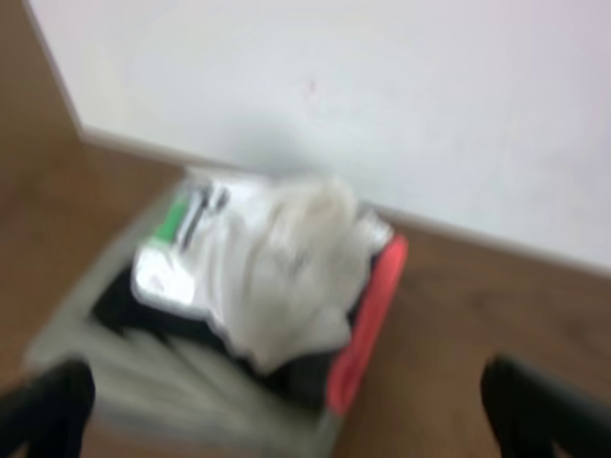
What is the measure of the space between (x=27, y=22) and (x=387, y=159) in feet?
1.541

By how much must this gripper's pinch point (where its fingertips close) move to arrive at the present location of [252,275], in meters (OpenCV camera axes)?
(-0.045, 0.009, 0.284)

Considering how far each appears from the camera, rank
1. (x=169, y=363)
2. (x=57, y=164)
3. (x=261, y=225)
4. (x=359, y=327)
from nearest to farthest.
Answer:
(x=169, y=363), (x=359, y=327), (x=261, y=225), (x=57, y=164)

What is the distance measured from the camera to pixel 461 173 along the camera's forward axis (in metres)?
0.506

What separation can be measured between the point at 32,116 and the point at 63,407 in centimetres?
57.8

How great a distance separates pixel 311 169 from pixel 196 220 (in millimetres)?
203

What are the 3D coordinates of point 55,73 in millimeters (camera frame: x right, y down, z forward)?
(-341, -212, 546)

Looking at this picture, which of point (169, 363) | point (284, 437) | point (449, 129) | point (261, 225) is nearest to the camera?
point (284, 437)

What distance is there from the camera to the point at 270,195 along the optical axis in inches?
17.68

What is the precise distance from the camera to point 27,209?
528mm

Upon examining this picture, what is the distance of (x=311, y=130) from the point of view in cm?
51.7

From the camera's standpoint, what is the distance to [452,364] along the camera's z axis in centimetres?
46.1

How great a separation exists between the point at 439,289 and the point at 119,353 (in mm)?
370

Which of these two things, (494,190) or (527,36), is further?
(494,190)

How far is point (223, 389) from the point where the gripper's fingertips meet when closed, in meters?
0.286

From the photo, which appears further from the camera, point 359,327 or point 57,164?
point 57,164

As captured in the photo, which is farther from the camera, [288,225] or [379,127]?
[379,127]

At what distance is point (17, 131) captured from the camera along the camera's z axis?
514mm

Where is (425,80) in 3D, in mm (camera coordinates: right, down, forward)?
(123, -153, 430)

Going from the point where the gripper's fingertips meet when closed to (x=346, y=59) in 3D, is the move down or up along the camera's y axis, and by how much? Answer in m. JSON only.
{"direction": "up", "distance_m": 0.212}

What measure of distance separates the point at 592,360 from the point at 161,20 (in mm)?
624

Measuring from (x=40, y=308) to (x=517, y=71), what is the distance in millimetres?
557

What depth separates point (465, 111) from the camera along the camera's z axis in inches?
17.50

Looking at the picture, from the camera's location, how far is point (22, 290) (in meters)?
0.460

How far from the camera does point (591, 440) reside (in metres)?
0.065

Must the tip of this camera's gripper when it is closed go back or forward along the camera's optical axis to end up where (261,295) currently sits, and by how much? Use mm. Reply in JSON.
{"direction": "forward", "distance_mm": 274}

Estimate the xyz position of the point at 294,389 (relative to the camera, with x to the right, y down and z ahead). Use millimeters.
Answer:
(-10, 137, 351)
